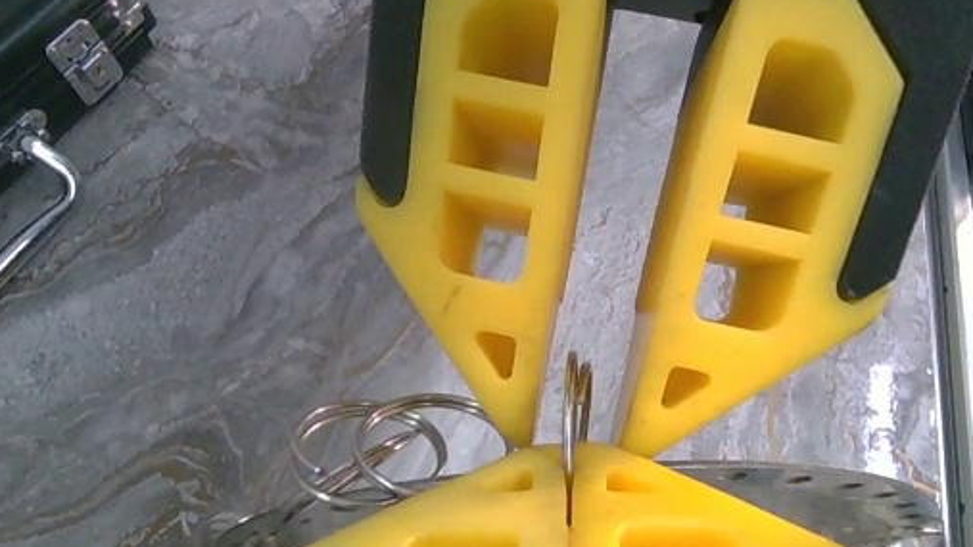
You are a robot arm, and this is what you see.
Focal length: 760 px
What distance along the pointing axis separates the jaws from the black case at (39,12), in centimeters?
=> About 28.9 centimeters
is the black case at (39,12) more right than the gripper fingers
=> No
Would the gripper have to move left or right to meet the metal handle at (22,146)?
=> Left
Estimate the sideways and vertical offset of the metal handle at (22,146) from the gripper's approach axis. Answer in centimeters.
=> Left by 25.6 centimeters, then down by 5.5 centimeters
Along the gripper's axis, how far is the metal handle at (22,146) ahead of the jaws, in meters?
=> About 0.259 meters
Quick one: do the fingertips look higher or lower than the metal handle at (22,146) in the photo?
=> Lower
